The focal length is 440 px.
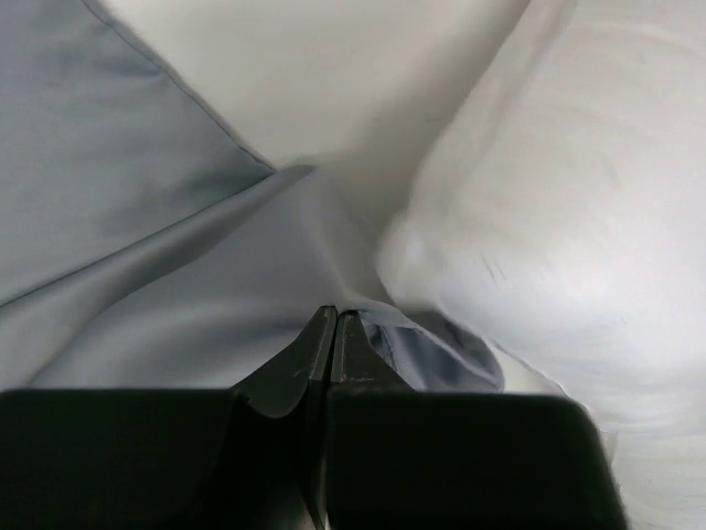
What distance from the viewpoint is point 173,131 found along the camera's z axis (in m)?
0.263

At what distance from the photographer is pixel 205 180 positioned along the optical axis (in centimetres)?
28.0

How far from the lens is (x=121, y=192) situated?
0.868 feet

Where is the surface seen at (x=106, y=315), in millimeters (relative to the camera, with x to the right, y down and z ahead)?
(-164, 31, 287)

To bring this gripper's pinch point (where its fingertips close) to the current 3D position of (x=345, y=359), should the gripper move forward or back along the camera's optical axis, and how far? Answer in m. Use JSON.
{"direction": "back", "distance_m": 0.054}

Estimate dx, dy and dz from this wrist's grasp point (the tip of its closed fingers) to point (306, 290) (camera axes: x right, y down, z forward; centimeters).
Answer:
(-2.8, -0.1, 16.3)

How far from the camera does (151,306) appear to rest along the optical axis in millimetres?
293

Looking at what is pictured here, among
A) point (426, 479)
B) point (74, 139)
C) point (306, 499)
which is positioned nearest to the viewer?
point (426, 479)

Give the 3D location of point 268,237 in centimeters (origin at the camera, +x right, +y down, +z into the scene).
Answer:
(-5.9, -2.2, 30.5)

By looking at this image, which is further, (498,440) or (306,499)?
(306,499)

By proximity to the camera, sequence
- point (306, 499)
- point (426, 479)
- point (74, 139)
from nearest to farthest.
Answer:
point (426, 479) < point (306, 499) < point (74, 139)

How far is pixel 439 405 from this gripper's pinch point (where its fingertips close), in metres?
0.117

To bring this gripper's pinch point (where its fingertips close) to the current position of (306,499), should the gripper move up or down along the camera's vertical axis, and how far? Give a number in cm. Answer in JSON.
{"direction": "down", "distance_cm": 2.1}

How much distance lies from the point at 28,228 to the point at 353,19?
24.0 centimetres

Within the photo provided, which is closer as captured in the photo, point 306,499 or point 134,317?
point 306,499

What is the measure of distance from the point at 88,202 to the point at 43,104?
2.23 inches

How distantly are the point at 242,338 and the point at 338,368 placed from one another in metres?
0.235

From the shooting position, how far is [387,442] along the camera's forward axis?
3.1 cm

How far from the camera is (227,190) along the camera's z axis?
0.289 m

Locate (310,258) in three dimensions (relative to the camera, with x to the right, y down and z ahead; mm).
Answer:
(-30, -7, 311)

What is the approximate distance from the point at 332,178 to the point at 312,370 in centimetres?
24.6

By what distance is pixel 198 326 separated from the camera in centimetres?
30.1

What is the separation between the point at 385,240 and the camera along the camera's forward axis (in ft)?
1.131

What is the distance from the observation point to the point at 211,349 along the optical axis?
1.010 feet

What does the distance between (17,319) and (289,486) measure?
28.8 cm

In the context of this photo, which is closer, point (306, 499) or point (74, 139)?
point (306, 499)

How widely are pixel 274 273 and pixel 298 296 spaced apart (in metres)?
0.024
